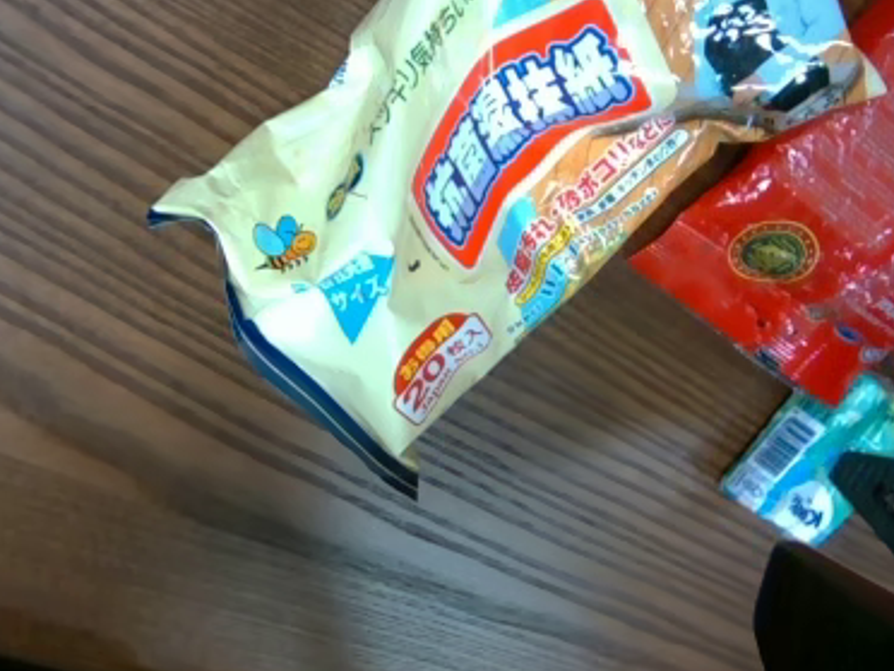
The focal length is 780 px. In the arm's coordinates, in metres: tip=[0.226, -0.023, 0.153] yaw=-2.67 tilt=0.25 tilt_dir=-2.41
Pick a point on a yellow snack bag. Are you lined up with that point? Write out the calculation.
Yellow snack bag: at (604, 30)
Going straight down, the gripper lands at: (254, 261)
Error right in the image ≈ 0.098 m
Error up in the image ≈ 0.058 m
Image right, in the arm's axes = (cos(yaw), sin(yaw)) = (cos(-2.67), sin(-2.67)) = (-0.891, -0.454)
Image up, in the arm's axes = (-sin(yaw), cos(yaw)) = (0.454, -0.891)
Move = error right · image right + error up · image up = 0.098 · (-0.891, -0.454) + 0.058 · (0.454, -0.891) = (-0.061, -0.096) m
New position = tip + move = (0.226, -0.023) + (-0.061, -0.096) = (0.165, -0.119) m
Distance to move = √((-0.061)² + (-0.096)²) = 0.114 m
Lined up (within 0.02 m)? 0.114 ≥ 0.02, so no
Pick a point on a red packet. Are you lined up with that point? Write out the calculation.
Red packet: at (791, 258)
Going straight down, the gripper lands at: (254, 261)
Error right in the image ≈ 0.188 m
Error up in the image ≈ -0.018 m
Image right, in the arm's axes = (cos(yaw), sin(yaw)) = (cos(-2.67), sin(-2.67)) = (-0.891, -0.454)
Image up, in the arm's axes = (-sin(yaw), cos(yaw)) = (0.454, -0.891)
Move = error right · image right + error up · image up = 0.188 · (-0.891, -0.454) + (-0.018) · (0.454, -0.891) = (-0.176, -0.069) m
New position = tip + move = (0.226, -0.023) + (-0.176, -0.069) = (0.050, -0.092) m
Distance to move = √((-0.176)² + (-0.069)²) = 0.189 m
Lined up (within 0.02 m)? 0.189 ≥ 0.02, so no
